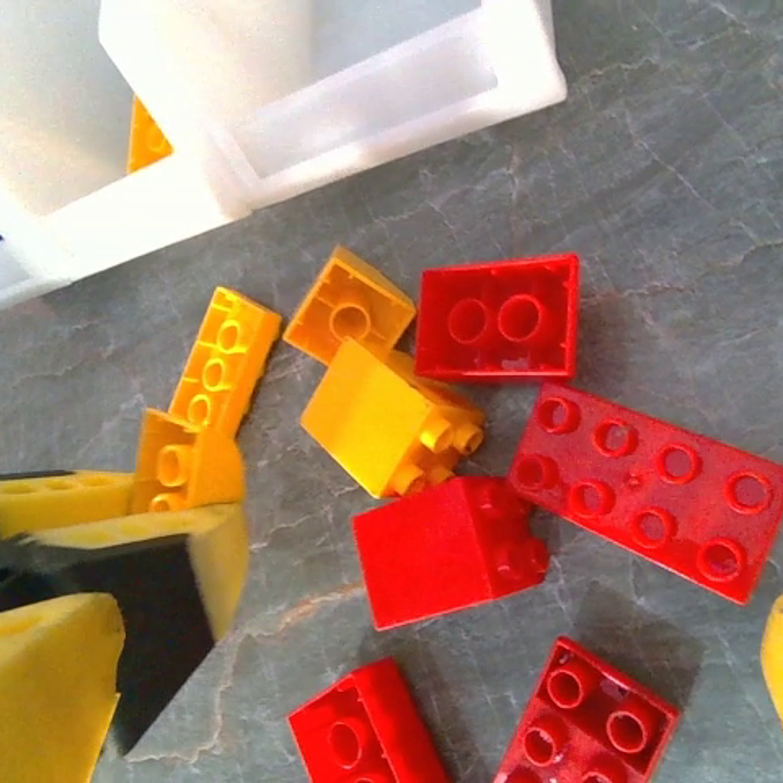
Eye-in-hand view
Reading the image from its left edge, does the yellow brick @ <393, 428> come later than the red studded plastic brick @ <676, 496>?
no
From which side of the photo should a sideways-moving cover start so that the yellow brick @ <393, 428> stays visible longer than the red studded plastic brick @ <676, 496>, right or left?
right
